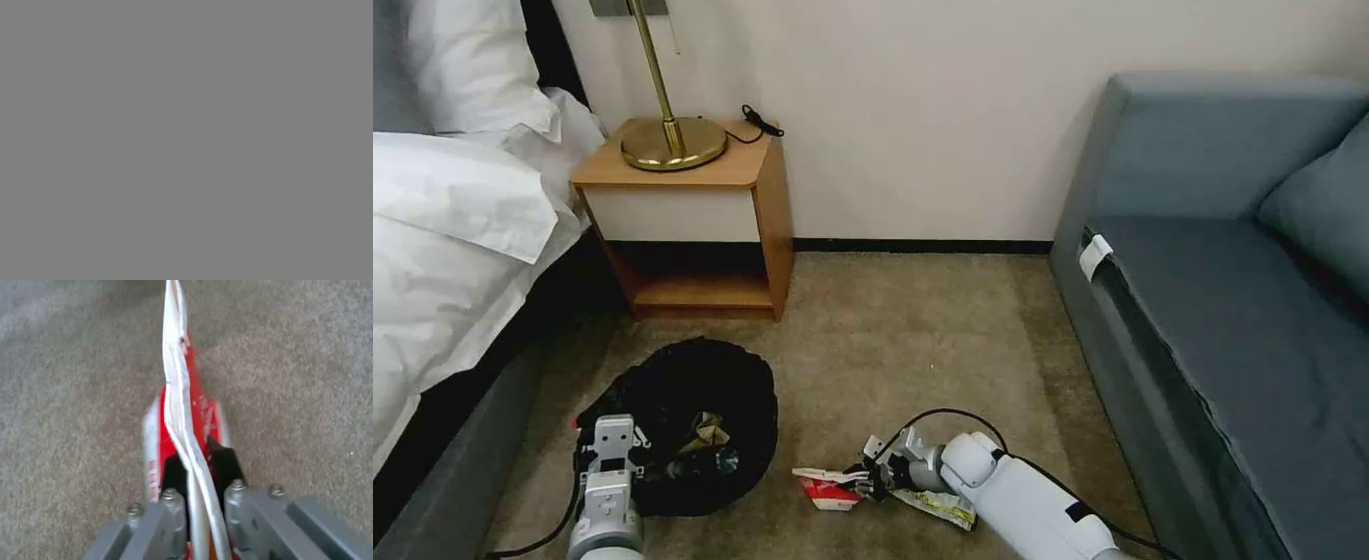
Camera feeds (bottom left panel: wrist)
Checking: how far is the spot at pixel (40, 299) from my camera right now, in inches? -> about 11.5 inches
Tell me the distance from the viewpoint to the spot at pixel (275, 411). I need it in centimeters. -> about 16.9 centimeters
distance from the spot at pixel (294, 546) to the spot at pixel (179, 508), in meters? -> about 0.043 meters
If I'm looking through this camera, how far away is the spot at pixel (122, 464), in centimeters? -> about 16.8 centimeters
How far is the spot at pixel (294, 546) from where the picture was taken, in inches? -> about 2.1 inches
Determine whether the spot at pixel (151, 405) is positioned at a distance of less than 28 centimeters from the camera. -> yes
